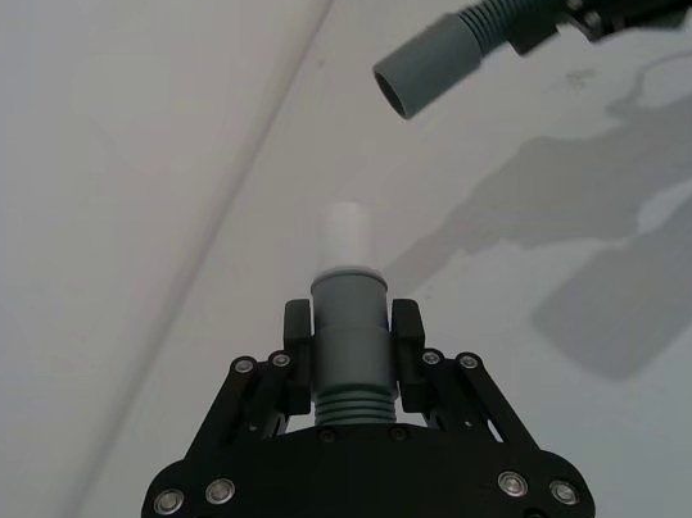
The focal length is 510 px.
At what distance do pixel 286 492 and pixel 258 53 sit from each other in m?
0.501

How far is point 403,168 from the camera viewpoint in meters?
0.370

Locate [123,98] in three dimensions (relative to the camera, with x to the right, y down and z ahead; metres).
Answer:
(-0.182, -0.132, 0.408)

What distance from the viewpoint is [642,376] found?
0.211 m

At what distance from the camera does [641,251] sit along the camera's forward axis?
246 millimetres

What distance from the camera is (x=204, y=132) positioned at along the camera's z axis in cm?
47.5

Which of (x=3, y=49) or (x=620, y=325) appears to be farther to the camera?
(x=3, y=49)

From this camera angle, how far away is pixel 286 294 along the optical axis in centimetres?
34.3

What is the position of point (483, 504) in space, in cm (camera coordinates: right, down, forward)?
(2.7, 4.8, 9.8)

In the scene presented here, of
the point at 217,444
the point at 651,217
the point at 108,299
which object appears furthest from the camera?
the point at 108,299

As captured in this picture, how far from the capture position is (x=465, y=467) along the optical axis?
0.106m

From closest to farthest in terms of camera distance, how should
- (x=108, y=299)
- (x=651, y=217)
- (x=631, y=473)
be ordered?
1. (x=631, y=473)
2. (x=651, y=217)
3. (x=108, y=299)

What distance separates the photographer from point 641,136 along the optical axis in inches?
11.09

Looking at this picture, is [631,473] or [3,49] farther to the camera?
[3,49]

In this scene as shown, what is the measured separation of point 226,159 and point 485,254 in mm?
302

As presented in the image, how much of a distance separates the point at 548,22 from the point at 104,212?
33.9 cm

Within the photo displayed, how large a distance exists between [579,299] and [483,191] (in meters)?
0.098

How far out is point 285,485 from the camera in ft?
0.333

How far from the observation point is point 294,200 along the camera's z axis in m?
0.409

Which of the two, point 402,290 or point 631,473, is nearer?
point 631,473

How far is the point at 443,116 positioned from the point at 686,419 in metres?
0.262

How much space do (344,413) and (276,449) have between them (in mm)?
35

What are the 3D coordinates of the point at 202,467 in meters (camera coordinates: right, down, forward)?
(-0.030, 0.044, 0.105)
